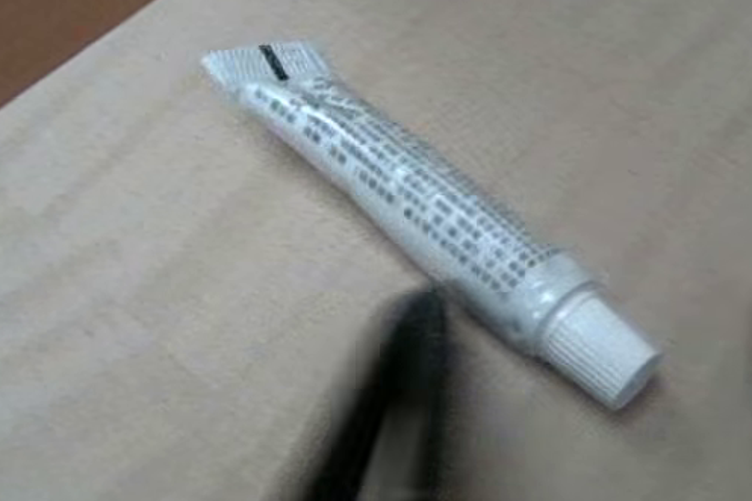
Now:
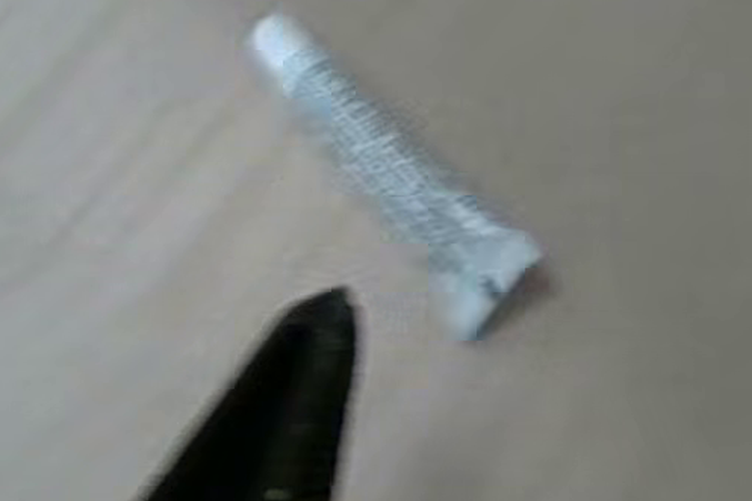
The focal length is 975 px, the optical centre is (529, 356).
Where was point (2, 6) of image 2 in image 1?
[160, 91]
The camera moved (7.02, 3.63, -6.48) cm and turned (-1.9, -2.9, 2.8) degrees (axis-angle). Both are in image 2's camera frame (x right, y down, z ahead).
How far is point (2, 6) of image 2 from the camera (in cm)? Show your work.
In image 1: (160, 91)
Lens distortion: small
Corrected for the turn = (160, 91) rotated by (1.9, 2.9, -2.8) degrees = (199, 78)
Shift in x = 199 - 2 = 197 px
Pixels from centre = 199 - 529 = -330 px
Depth = (focal length × move right - pixels from centre × move ahead) / shift = (975 × 7.02 - (-330) × (-6.48)) / 197 = (6844.5 - 2138.4) / 197 = 4706.1 / 197 = 23.9 cm
